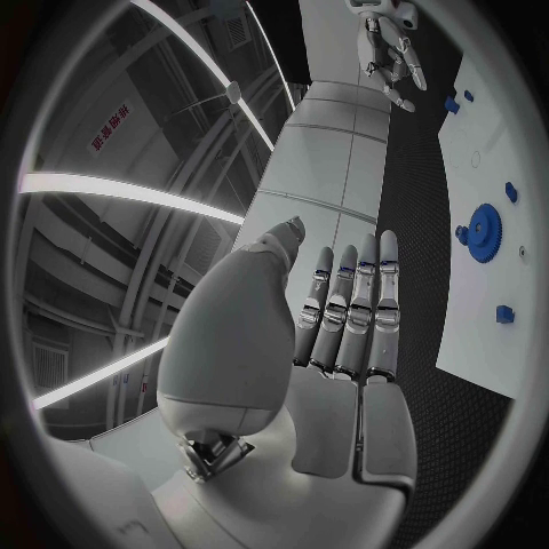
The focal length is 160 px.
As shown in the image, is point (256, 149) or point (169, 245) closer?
point (169, 245)

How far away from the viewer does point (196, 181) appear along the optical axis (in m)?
2.07

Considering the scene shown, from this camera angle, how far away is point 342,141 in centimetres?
129.2

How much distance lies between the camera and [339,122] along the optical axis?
4.484 ft

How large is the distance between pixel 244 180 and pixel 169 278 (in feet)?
7.71

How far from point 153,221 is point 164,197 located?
722 millimetres

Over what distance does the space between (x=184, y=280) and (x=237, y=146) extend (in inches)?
87.38

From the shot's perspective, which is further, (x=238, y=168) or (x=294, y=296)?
(x=238, y=168)

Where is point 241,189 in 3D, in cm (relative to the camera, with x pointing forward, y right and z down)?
(334.1, -80.5, -162.9)

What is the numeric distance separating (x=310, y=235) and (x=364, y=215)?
1.502 ft

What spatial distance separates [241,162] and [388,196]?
3.33 metres

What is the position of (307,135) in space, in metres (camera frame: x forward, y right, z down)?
(1.466, 0.341, -1.277)

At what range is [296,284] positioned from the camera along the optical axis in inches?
45.99

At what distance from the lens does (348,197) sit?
1.17 meters

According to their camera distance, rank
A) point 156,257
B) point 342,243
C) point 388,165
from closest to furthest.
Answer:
point 388,165
point 342,243
point 156,257

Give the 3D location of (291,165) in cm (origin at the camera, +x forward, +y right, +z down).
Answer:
(144.0, 14.6, -91.8)

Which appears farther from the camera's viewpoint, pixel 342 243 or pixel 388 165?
pixel 342 243

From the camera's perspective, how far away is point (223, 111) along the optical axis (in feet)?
7.22

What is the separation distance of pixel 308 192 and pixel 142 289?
87.32 inches

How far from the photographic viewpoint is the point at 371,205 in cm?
108.1

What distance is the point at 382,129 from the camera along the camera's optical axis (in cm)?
116.1

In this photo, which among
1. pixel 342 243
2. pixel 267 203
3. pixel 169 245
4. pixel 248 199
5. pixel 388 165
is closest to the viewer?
pixel 388 165

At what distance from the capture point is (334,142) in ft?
4.34
